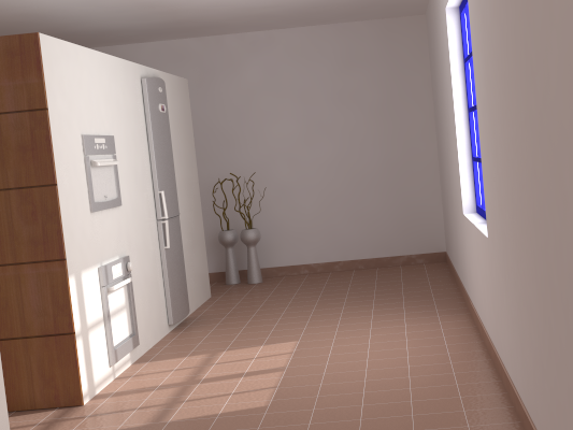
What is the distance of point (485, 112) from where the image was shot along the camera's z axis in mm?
4480

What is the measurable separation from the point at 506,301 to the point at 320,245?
5536 mm

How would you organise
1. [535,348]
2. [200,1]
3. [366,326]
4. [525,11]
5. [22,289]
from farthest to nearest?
[200,1]
[366,326]
[22,289]
[535,348]
[525,11]

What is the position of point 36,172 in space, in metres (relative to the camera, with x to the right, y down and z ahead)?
(-1.32, -0.22, 5.17)

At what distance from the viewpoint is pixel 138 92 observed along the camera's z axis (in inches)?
275

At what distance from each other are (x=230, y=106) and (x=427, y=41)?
2.10 metres

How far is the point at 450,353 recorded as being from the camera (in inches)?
217

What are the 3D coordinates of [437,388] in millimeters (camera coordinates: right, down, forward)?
(758, 876, 4756)

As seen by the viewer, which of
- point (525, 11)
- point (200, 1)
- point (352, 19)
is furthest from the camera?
point (352, 19)

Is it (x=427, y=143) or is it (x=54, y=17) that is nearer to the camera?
(x=54, y=17)

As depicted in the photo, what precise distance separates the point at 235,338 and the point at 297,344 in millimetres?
623

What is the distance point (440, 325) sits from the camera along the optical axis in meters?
6.37

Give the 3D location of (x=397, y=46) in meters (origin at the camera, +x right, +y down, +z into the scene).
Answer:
(1.11, -1.69, 9.55)

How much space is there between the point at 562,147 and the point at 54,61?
3495 mm

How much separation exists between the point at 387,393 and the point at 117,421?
135cm

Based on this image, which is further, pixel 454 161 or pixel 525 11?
pixel 454 161

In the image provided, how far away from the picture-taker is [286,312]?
7.57 m

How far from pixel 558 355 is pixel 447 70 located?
4.27 metres

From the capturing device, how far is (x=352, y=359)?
5.63 meters

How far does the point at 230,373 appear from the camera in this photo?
18.4 feet

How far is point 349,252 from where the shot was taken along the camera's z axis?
9.75m

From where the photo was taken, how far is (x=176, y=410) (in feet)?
16.2

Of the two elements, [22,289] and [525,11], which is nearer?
[525,11]
